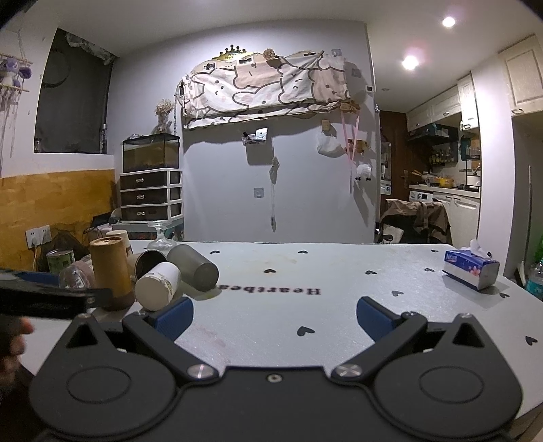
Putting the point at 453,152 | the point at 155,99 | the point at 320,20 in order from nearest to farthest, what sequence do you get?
the point at 320,20 → the point at 155,99 → the point at 453,152

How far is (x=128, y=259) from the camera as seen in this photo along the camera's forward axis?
44.7 cm

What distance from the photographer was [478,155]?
161.1 centimetres

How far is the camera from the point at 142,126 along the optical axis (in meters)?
1.383

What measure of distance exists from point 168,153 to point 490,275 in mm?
1486

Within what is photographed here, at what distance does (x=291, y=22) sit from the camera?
1153 millimetres

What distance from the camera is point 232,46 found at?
121.8 centimetres

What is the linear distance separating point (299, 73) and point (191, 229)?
112.2cm

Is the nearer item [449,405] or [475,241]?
[449,405]

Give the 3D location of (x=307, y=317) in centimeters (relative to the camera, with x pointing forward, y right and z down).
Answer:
(37.9, 4.8, 12.8)

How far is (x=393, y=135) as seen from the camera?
3.137 m

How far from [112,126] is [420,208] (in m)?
2.090

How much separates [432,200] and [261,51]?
230.9cm

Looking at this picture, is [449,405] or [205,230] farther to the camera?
[205,230]

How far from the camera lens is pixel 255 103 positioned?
4.137ft

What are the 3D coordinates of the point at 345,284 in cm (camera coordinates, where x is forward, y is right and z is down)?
(49.5, 13.9, 9.9)

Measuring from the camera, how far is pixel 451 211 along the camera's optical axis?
2.067 metres

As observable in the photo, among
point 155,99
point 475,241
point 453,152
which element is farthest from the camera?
point 453,152

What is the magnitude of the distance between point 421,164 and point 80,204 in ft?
12.828

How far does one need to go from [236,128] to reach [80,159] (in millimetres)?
998

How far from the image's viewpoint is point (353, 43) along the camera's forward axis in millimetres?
1144

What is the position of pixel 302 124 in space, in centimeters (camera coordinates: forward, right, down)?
(129.7, 13.7, -61.0)

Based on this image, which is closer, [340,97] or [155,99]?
[340,97]
